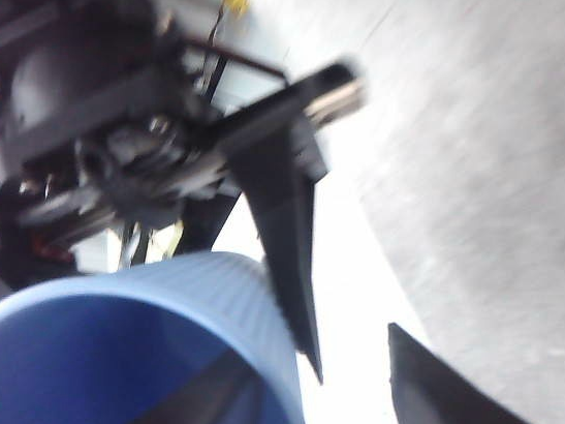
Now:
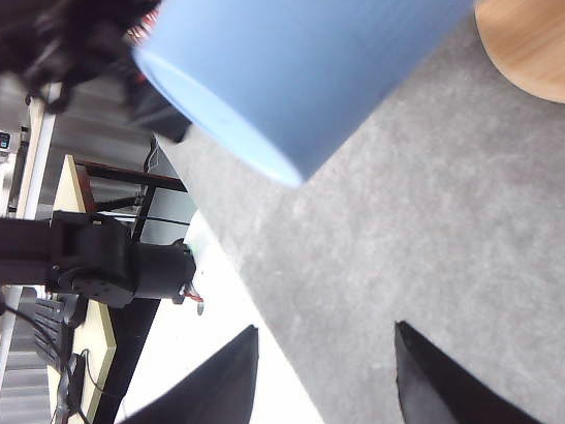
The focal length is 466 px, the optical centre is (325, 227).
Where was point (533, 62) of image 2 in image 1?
out of view
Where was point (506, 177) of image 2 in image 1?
out of view
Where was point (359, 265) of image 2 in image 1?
[551, 213]
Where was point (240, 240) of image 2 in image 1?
[354, 147]
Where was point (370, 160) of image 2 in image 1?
out of view
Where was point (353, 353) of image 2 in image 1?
[518, 325]
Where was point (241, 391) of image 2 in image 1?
on the gripper
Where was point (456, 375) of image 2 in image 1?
on the gripper
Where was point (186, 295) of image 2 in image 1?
hidden
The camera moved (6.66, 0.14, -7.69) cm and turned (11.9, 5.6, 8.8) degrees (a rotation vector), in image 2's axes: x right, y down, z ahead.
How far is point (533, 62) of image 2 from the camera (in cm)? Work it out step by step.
In image 1: out of view, so can't triangulate
Depth: about 21.9 cm
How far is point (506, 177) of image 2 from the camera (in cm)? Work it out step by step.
In image 1: out of view, so can't triangulate
Depth: about 23.7 cm
